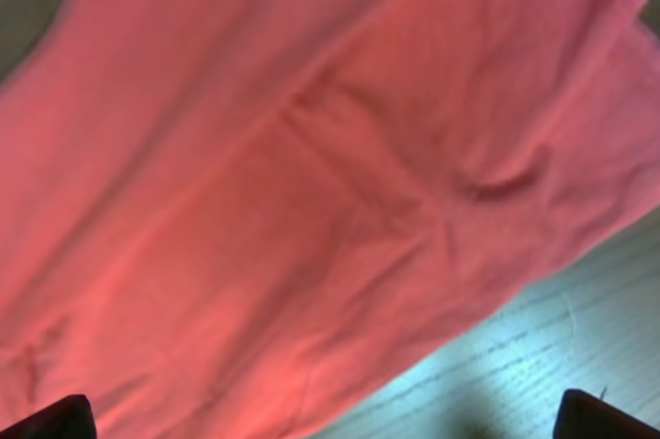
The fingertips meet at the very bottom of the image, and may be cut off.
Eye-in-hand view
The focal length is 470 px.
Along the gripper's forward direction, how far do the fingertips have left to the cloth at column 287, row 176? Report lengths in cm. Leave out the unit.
21.7
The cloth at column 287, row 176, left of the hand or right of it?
left
